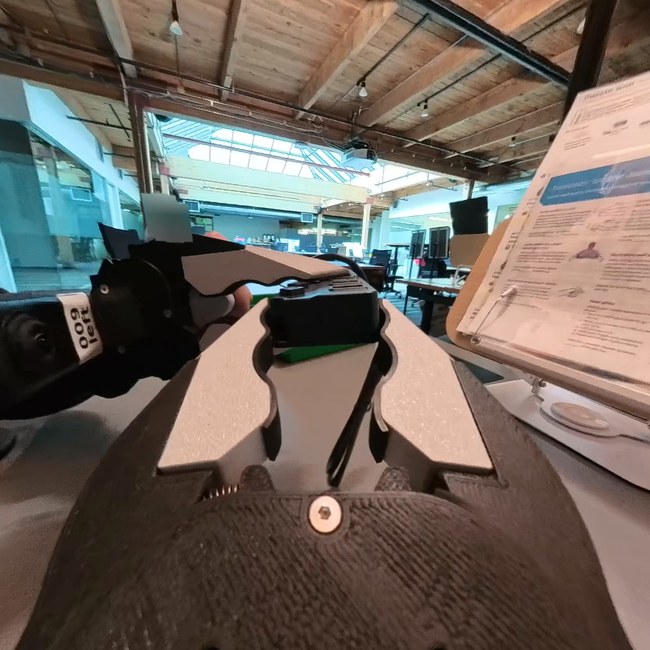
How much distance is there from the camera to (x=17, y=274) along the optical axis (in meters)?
4.134

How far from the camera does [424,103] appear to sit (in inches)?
184.51

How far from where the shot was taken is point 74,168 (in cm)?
487.9

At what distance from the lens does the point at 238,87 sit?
4.374 m

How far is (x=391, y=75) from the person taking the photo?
401.1 centimetres

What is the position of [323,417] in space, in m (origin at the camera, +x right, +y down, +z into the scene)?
(-0.002, 0.124, 0.366)

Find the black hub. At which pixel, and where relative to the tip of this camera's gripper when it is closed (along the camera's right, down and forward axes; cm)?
(323,309), offset (-0.1, 0.8, -4.0)

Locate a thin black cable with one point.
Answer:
[355, 418]

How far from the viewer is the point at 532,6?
8.587 ft

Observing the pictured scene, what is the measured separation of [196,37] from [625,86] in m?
4.876

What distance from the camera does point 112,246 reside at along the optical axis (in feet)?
3.477

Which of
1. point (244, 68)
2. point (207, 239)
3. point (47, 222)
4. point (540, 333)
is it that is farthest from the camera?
point (47, 222)

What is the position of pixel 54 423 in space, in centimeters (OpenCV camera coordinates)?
(-32.1, 11.7, 32.4)

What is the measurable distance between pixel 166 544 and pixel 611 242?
476 millimetres

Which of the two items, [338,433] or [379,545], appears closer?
[379,545]

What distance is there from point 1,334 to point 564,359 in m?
0.441

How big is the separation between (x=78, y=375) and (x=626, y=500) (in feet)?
1.573

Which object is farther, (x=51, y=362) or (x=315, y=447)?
(x=315, y=447)

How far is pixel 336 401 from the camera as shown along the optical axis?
0.407m
